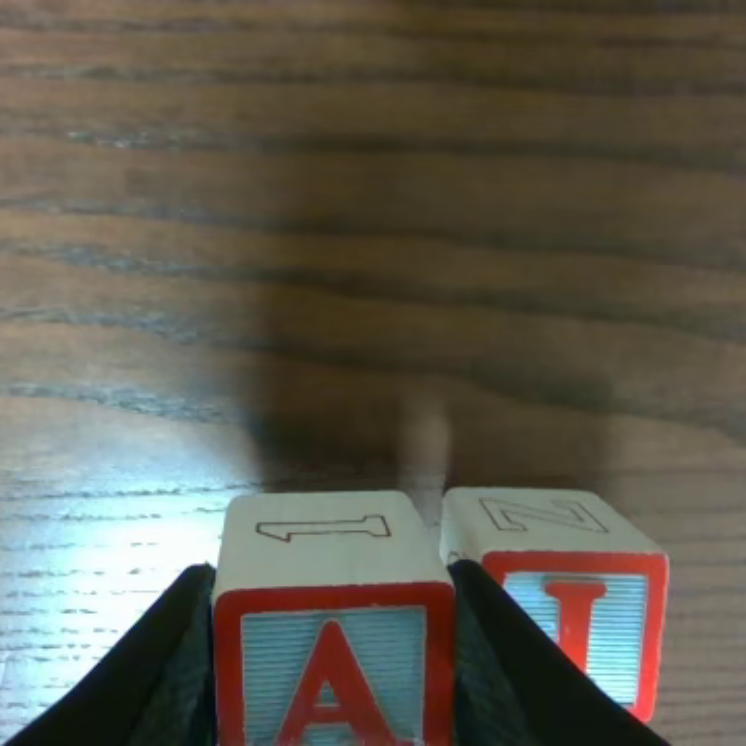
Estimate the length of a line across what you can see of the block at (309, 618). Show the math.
Real size ≈ 2.8 cm
Edge pixels: (214, 618), (452, 618)
Apparent size = 452 − 214 = 238 px
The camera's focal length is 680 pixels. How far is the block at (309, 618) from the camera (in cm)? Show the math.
Distance from the camera = focal length × real size ÷ apparent size = 680 × 2.8 ÷ 238 = 8.0 cm
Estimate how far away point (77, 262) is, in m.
0.127
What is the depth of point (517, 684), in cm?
6.2
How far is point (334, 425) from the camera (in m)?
0.131
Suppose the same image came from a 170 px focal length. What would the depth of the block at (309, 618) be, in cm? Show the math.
Distance from the camera = focal length × real size ÷ apparent size = 170 × 2.8 ÷ 238 = 2.0 cm
